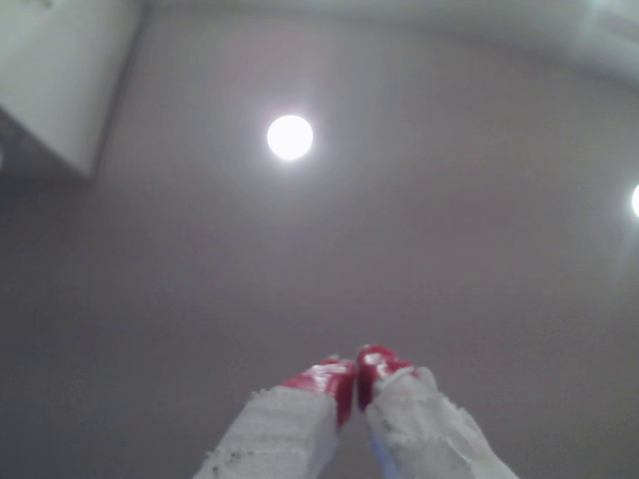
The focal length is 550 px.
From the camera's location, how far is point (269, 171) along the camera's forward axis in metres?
0.848

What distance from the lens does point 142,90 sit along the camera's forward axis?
0.871 meters

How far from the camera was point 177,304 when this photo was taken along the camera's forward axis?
804 mm

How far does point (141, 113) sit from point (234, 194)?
0.223 m

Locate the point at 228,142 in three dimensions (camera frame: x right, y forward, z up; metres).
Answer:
(-0.145, 0.856, 0.156)

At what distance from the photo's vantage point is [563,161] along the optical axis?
873mm

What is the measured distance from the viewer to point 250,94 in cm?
87.5

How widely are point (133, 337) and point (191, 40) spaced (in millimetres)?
520

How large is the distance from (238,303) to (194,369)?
4.80 inches

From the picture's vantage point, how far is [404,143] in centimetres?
86.6

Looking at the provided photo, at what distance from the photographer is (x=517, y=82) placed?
90.2 cm

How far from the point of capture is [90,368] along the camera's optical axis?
2.560 feet

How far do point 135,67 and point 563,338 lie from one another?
867mm

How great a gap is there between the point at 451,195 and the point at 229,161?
13.99 inches

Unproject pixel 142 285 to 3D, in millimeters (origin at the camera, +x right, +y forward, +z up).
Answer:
(-272, 807, -70)

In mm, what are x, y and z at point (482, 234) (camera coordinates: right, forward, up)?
(258, 839, 9)

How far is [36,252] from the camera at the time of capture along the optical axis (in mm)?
814

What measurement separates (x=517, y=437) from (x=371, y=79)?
64.0 cm
